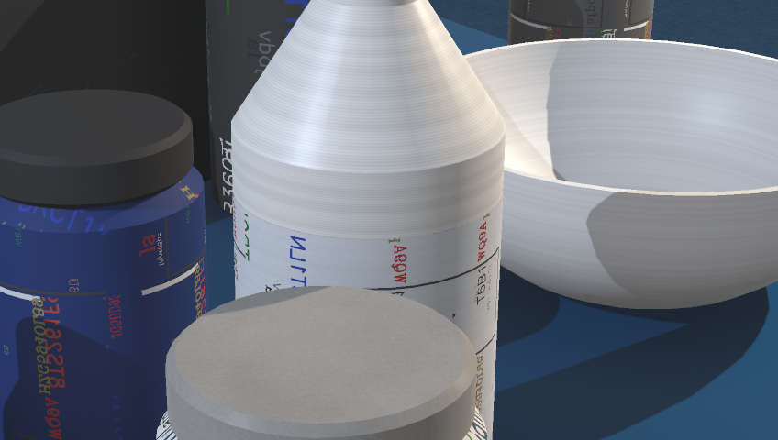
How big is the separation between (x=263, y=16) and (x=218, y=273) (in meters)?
0.097

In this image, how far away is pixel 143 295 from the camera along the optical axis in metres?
0.430

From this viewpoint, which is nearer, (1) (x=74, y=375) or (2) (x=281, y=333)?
(2) (x=281, y=333)

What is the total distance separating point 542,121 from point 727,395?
0.179 meters

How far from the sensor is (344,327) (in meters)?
0.332

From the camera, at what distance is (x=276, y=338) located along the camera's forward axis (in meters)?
0.327

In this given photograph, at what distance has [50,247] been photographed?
418mm

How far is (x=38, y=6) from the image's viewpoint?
0.562 m

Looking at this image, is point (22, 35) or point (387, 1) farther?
point (22, 35)

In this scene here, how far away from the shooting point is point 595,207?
0.495 m

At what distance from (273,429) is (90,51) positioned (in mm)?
325

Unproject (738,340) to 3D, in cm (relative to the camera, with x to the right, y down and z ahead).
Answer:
(12.1, 4.2, 53.6)

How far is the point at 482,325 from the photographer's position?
0.390 meters

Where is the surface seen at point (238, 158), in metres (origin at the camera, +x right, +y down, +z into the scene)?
(-0.037, -0.015, 0.378)

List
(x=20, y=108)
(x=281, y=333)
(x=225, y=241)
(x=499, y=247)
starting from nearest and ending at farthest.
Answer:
(x=281, y=333), (x=499, y=247), (x=20, y=108), (x=225, y=241)

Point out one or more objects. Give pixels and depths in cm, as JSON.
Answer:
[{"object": "jar", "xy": [95, 261], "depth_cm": 42.0}]

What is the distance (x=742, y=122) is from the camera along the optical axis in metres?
0.632

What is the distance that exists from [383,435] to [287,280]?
0.085 meters
